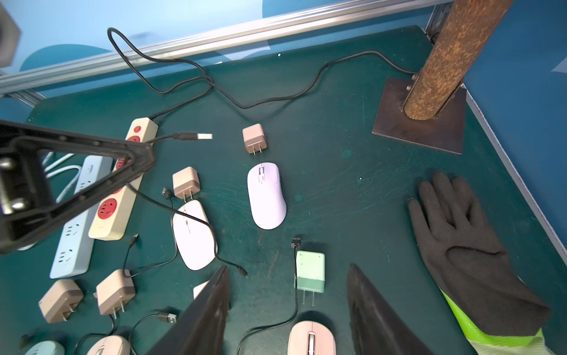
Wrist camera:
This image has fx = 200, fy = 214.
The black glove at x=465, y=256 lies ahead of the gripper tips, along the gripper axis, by 13 cm.
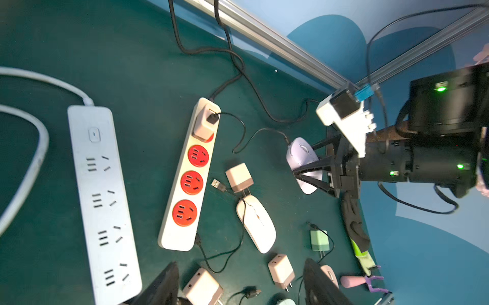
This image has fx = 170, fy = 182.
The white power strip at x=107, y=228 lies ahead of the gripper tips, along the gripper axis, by 8 cm.
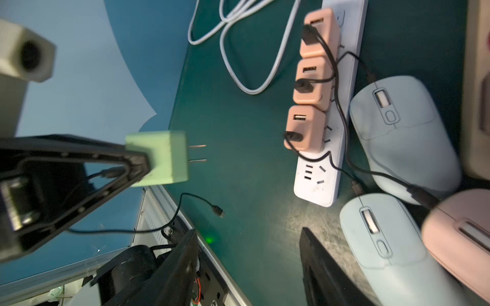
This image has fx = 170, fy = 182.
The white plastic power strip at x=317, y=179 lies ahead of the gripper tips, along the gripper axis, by 10 cm.
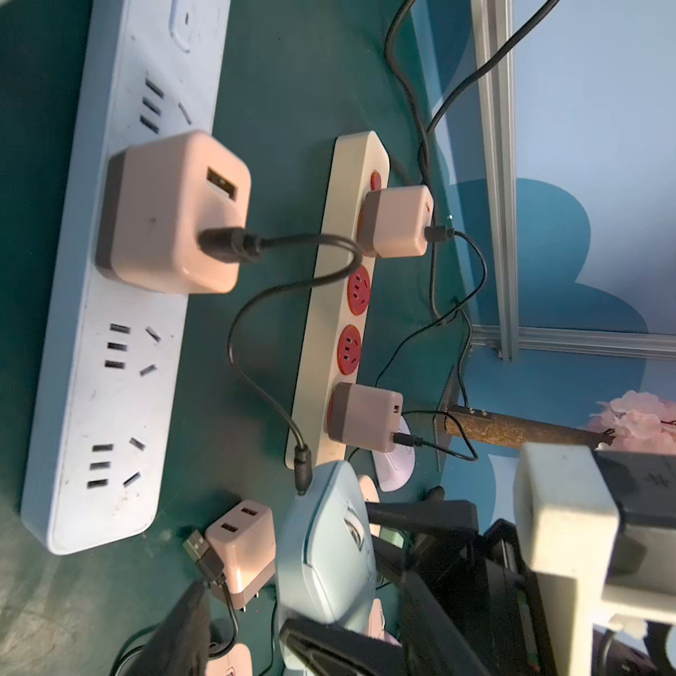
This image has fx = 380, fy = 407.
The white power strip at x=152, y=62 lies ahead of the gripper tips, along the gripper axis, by 11 cm.
